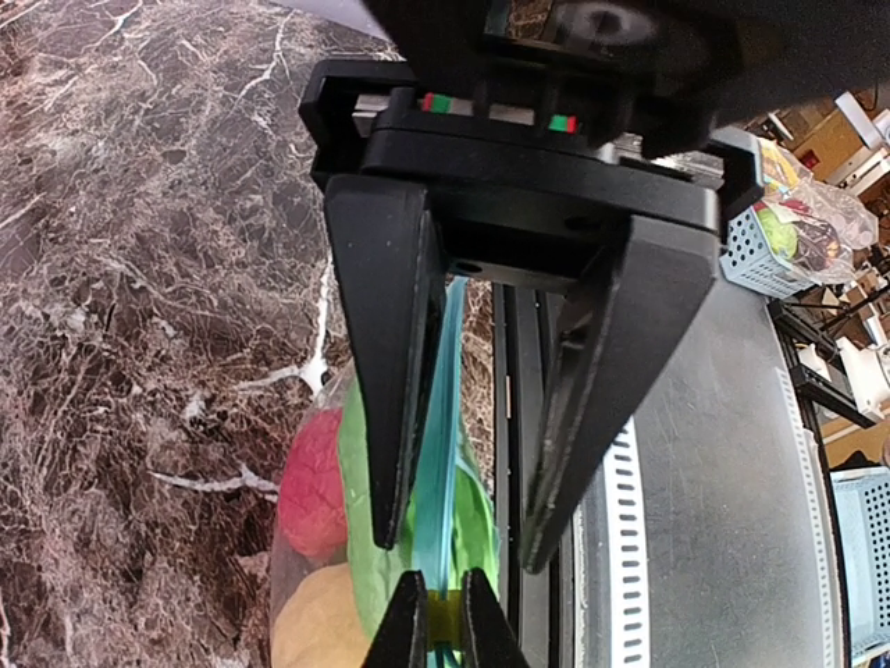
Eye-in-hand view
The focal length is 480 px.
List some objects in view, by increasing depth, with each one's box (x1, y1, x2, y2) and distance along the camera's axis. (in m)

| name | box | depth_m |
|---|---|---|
| green plastic object | [338, 380, 499, 637] | 0.110 |
| orange vegetable | [271, 564, 370, 668] | 0.120 |
| clear plastic bag | [755, 139, 877, 284] | 0.488 |

